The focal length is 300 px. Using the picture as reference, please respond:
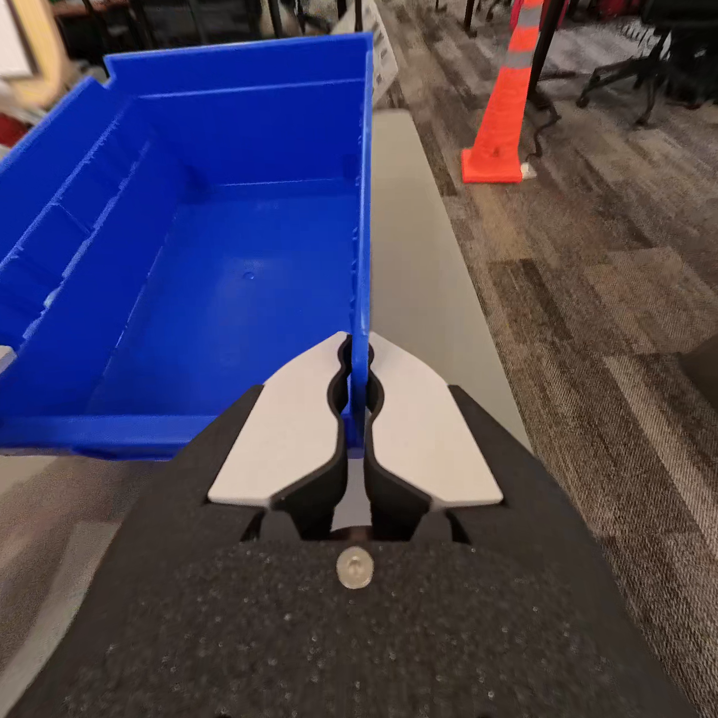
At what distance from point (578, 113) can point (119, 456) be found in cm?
284.4

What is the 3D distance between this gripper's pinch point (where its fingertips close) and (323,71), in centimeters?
24.2

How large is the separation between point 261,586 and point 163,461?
20.7cm

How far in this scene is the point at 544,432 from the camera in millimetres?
877

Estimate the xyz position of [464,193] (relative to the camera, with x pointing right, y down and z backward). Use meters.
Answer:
(0.541, -0.852, -1.548)

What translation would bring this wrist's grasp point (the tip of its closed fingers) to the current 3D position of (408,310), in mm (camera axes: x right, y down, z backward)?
(46, -34, -129)

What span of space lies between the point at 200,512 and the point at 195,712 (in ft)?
0.097

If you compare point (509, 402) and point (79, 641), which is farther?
point (509, 402)

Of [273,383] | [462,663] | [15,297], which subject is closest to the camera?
[462,663]

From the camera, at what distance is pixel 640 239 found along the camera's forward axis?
127.5cm

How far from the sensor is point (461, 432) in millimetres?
79

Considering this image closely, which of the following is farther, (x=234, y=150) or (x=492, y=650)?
(x=234, y=150)

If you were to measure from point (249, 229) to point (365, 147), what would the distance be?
0.506 feet

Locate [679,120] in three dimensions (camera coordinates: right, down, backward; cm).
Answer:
(190.3, -141.7, -178.7)

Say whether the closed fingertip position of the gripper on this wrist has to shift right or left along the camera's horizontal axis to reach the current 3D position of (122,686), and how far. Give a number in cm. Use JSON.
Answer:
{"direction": "left", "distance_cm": 2.9}

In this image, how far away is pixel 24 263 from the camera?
0.175 metres

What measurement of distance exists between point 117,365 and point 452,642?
261 mm

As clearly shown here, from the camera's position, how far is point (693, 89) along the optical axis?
1.798 m

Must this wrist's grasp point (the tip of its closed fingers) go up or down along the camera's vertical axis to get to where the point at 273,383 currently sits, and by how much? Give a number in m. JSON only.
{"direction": "down", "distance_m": 0.018}

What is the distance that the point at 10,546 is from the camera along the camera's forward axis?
189 mm

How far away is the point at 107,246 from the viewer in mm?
224

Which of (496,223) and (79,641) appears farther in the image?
(496,223)

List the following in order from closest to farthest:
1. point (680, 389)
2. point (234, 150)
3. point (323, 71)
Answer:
point (323, 71)
point (234, 150)
point (680, 389)

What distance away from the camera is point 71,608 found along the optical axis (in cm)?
17.0

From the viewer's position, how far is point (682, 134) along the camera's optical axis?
5.579ft

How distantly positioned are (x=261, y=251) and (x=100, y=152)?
0.419 ft

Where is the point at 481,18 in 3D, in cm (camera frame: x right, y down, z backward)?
(133.5, -369.7, -327.4)
